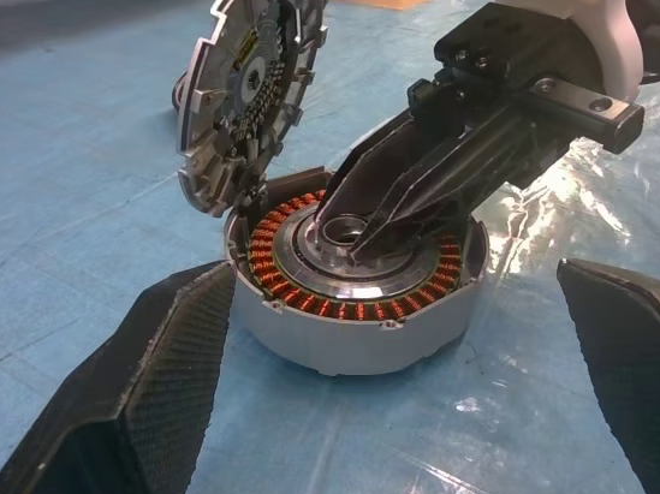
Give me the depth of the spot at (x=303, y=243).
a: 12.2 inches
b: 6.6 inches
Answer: b
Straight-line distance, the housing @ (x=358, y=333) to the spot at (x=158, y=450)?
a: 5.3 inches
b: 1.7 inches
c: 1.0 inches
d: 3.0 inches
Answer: d
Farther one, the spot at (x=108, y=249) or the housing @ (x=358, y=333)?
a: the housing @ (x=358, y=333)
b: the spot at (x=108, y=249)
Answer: b
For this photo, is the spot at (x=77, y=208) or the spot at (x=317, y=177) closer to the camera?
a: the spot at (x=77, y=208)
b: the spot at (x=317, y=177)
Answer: b
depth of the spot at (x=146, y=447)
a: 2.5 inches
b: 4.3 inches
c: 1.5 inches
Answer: a
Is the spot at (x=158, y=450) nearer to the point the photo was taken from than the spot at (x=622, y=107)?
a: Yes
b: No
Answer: a
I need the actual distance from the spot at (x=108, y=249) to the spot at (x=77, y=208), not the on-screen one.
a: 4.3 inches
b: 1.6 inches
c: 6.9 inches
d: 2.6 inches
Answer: b
